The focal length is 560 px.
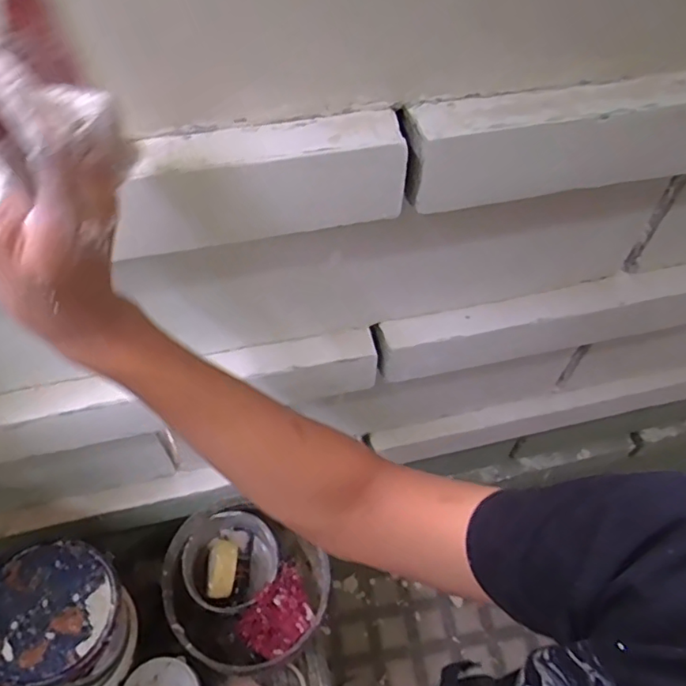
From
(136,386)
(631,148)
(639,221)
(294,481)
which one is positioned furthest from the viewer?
(639,221)

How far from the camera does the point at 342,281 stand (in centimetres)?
62.0

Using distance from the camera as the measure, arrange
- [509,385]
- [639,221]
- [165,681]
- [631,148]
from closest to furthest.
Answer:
[631,148] < [639,221] < [165,681] < [509,385]

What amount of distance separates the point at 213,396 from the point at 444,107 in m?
0.282

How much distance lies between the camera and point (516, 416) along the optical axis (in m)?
0.934

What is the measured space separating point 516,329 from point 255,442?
1.300 ft

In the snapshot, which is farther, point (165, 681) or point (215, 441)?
point (165, 681)

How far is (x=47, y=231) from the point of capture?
26.1 cm

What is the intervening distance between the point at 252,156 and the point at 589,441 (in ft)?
3.338

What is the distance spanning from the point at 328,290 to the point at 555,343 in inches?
11.98

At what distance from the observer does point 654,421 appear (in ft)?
3.857

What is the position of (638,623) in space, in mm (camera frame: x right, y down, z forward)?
(127, 121, 243)

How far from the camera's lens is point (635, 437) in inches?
46.35

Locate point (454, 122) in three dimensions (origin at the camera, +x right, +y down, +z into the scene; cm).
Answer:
(8.6, -17.0, 43.4)

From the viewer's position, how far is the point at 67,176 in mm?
247

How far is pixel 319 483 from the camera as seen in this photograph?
0.398 metres

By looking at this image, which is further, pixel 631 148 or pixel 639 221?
pixel 639 221

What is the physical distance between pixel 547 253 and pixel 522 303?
0.071 m

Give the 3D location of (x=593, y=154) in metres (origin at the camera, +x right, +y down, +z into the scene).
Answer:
(0.210, -0.158, 0.472)

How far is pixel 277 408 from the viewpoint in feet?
1.330

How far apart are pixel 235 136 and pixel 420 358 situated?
0.357 meters

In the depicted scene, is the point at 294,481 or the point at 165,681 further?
the point at 165,681

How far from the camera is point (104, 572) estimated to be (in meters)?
0.665
